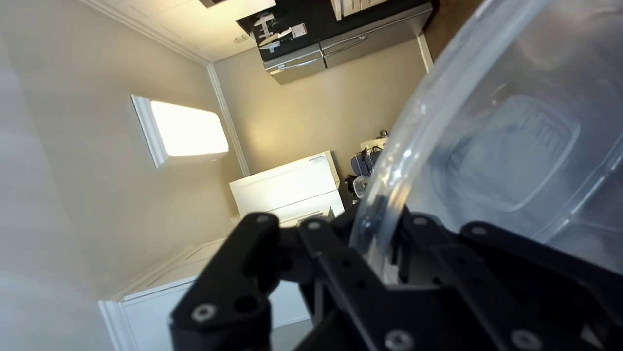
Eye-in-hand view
Identify whichever of the point at (369, 111) and the point at (190, 248) lies farther from the camera.
[A] the point at (369, 111)
[B] the point at (190, 248)
[A] the point at (369, 111)
Using depth, how far is the point at (310, 28) from the point at (190, 248)?
[A] 1.00m
[B] 0.51m
[C] 1.97m
[D] 3.88m
[C] 1.97m
How much distance separates the camera from the point at (194, 249)?
[A] 11.18m
[B] 3.90m
[C] 6.60m
[D] 2.30m
[D] 2.30m
Depth of the point at (310, 28) from the viewer?
[A] 10.44m
[B] 5.56m
[C] 2.96m
[D] 19.60m
[C] 2.96m
Compute the depth of the point at (40, 60) in camera coordinates.
[A] 1.63m
[B] 0.86m
[A] 1.63m
What's the depth to the point at (514, 318)?
[A] 0.15m
[B] 0.64m
[C] 0.31m
[D] 0.08m
[D] 0.08m
How far does the camera sit from the point at (240, 128)?
[A] 9.38m
[B] 5.85m
[C] 3.65m
[D] 15.04m
[C] 3.65m
